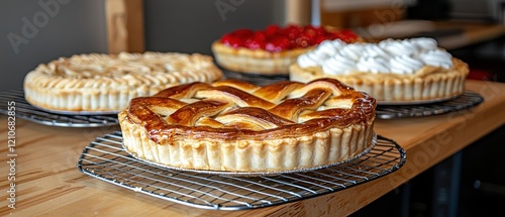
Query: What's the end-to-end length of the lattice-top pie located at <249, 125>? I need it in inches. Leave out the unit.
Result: 9.6
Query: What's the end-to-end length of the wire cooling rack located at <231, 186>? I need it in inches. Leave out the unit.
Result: 12.3
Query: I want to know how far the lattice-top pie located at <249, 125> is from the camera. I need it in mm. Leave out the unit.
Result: 1002
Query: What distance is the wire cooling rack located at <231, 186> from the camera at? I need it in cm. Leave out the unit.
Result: 99.6
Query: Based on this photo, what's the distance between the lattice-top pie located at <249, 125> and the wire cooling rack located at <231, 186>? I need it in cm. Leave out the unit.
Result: 6.1
